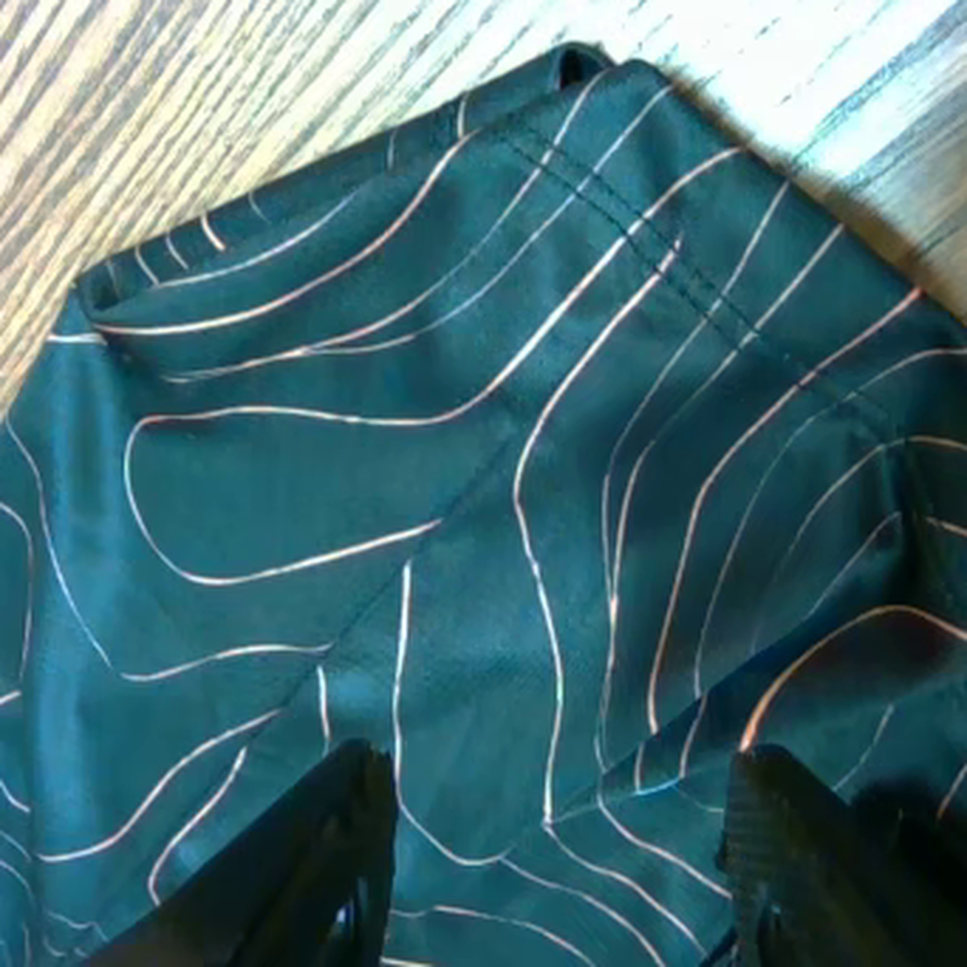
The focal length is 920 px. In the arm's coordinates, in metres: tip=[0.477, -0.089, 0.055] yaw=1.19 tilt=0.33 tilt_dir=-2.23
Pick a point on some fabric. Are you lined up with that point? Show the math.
Fabric: at (513, 473)
Where the gripper would land: (668, 562)
Offset right in the image ~ -0.026 m
Offset up in the image ~ 0.011 m
Image right, in the arm's axes = (cos(yaw), sin(yaw)) = (cos(1.19), sin(1.19)) = (0.372, 0.928)
Image up, in the arm's axes = (-sin(yaw), cos(yaw)) = (-0.928, 0.372)
Move = offset right * image right + offset up * image up = -0.026 * (0.372, 0.928) + 0.011 * (-0.928, 0.372) = (-0.020, -0.020) m
Target = tip + move = (0.477, -0.089) + (-0.020, -0.020) = (0.457, -0.109) m
Distance to move = sqrt((-0.020)**2 + (-0.020)**2) = 0.028 m
Lined up (within 0.02 m)? 0.028 >= 0.02, so no
